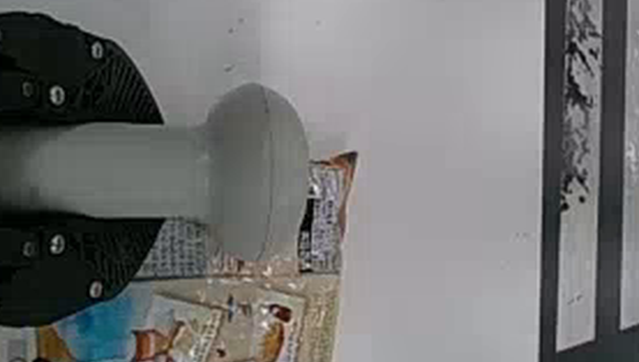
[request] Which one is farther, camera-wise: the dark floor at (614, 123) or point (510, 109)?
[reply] The dark floor at (614, 123).
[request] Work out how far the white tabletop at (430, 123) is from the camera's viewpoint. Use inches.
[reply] 16.4 in.
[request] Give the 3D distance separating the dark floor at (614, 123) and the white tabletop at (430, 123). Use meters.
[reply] 2.648 m.
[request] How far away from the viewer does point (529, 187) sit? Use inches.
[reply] 20.4 in.
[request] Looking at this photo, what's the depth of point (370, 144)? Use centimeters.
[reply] 37.3 cm.
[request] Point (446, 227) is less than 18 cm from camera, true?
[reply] No.
